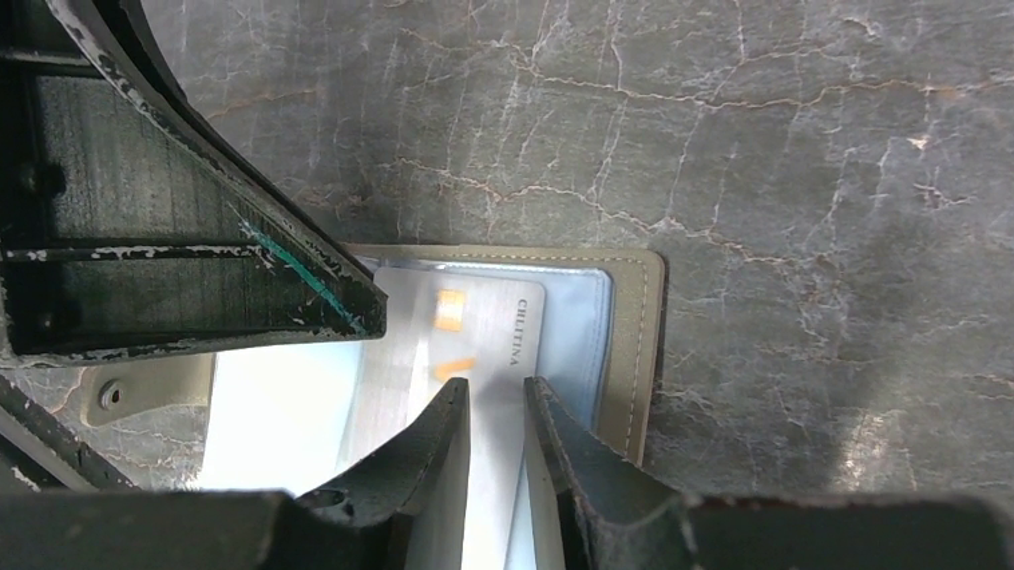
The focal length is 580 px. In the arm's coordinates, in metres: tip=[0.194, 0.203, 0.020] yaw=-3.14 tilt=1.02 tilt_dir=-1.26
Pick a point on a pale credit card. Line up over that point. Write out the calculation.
Pale credit card: at (464, 320)
Where the gripper would land: (514, 387)
Offset right in the image ≈ -0.016 m
Offset up in the image ≈ 0.018 m
Image right, in the arm's axes = (cos(yaw), sin(yaw)) = (cos(-3.14), sin(-3.14)) = (-1.000, -0.002)
Image up, in the arm's axes = (-sin(yaw), cos(yaw)) = (0.002, -1.000)
Move = offset right · image right + offset up · image up = -0.016 · (-1.000, -0.002) + 0.018 · (0.002, -1.000) = (0.016, -0.018) m
Goal = tip + move = (0.194, 0.203) + (0.016, -0.018) = (0.210, 0.185) m
Length of the move = √(0.016² + (-0.018)²) = 0.024 m
Lined up before moving (within 0.02 m)? 0.024 ≥ 0.02, so no
